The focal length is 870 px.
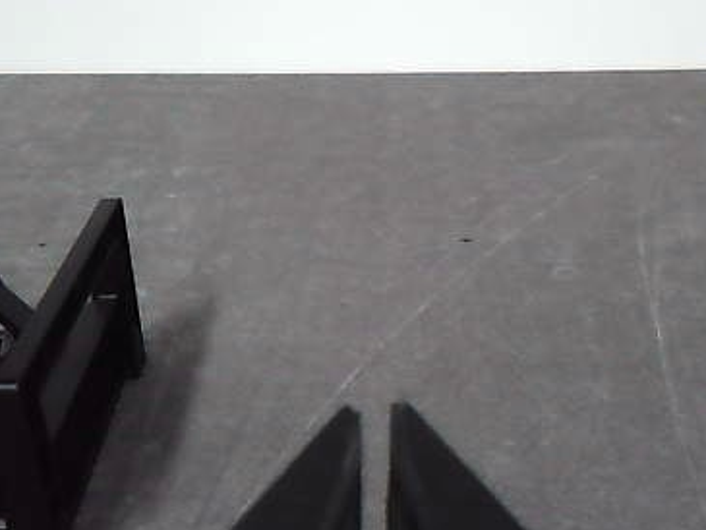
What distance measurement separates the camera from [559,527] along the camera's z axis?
294 mm

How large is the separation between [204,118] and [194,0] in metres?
0.13

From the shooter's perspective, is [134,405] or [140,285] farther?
[140,285]

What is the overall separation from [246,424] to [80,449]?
6.5cm

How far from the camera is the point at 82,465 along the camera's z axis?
302 millimetres

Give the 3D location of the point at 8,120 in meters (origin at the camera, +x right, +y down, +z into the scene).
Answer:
(-0.244, -0.103, 0.623)

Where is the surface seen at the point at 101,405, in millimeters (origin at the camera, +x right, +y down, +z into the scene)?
(-92, 51, 326)

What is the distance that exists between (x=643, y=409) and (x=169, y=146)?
14.27 inches

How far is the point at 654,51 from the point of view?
71.8cm

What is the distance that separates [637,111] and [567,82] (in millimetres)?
78

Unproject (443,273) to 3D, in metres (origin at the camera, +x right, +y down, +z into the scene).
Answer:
(0.046, 0.004, 0.437)

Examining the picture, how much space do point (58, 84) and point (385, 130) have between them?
274mm

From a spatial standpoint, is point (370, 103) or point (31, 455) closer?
point (31, 455)

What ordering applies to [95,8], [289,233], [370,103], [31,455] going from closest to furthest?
1. [31,455]
2. [289,233]
3. [370,103]
4. [95,8]

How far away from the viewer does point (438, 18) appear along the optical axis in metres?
0.70

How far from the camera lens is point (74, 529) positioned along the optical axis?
0.973 feet

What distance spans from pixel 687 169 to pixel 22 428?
17.33 inches

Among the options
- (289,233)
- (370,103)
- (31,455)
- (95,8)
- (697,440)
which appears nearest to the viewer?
(31,455)

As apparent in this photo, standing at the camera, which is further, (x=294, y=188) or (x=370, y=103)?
(x=370, y=103)

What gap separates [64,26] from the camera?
705 millimetres

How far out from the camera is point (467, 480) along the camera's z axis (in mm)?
97

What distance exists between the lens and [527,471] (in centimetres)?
31.7

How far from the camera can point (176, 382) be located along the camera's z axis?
0.36 metres
